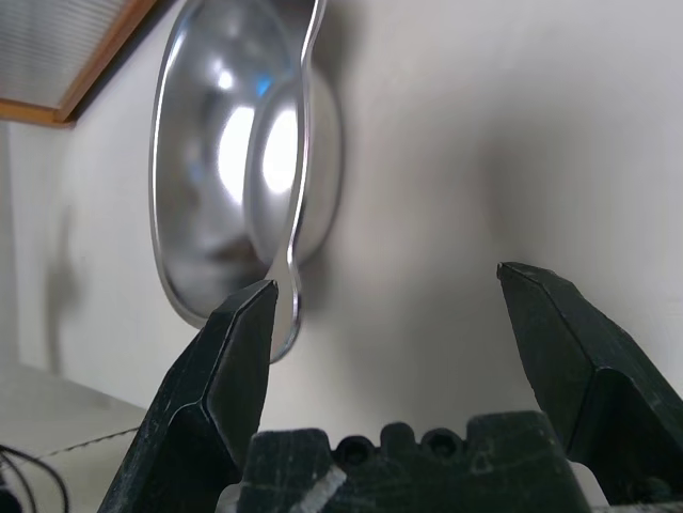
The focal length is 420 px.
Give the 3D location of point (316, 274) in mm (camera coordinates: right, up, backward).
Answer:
(-9, -7, -161)

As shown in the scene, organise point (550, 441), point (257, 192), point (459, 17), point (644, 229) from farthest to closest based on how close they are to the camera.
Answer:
point (257, 192) → point (459, 17) → point (644, 229) → point (550, 441)

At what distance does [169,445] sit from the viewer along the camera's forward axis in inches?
2.40

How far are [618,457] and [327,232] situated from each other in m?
0.114

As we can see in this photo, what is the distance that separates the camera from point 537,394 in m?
0.085

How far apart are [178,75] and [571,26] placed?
0.168m

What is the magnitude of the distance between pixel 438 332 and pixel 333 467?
0.072 m

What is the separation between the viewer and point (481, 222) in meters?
0.116

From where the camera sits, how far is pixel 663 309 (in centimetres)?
8.6

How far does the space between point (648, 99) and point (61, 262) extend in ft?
1.605

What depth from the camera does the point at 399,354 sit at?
0.132 meters

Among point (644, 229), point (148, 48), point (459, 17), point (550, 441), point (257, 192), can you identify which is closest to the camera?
point (550, 441)

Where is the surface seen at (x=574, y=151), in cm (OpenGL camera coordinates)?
(5.7, 2.6, -10.1)

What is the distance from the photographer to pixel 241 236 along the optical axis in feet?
0.671

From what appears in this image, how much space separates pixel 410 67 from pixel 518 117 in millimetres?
43

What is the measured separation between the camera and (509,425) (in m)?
0.060

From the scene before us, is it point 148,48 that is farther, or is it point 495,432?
point 148,48

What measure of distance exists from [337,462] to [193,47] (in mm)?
196

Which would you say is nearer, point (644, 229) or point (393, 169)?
point (644, 229)

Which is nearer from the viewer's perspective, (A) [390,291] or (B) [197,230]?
(A) [390,291]

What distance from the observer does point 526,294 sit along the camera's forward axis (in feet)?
0.318

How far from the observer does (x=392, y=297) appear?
0.136 metres

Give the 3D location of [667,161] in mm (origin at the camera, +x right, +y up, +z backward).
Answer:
(71, 20, -89)
